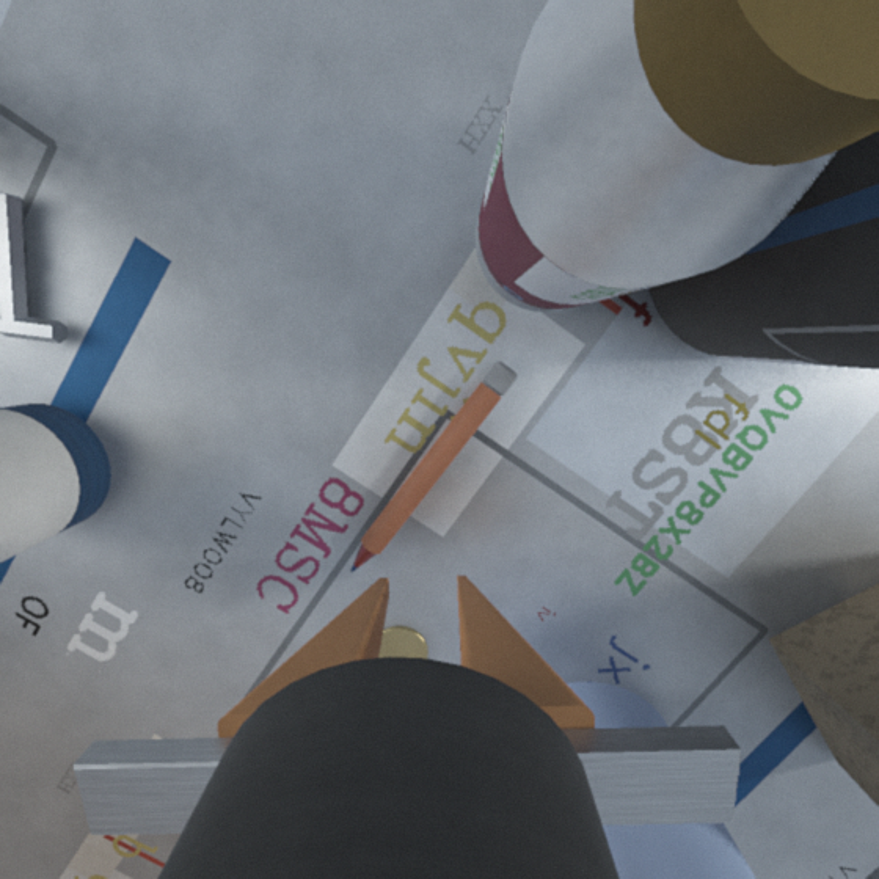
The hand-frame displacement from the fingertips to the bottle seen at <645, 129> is 1 inch right, 4 inches up and 3 inches back.
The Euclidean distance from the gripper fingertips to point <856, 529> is 6 inches.
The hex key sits 6 inches from the gripper's fingertips.
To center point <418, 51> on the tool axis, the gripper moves 0 inches left and 6 inches up.
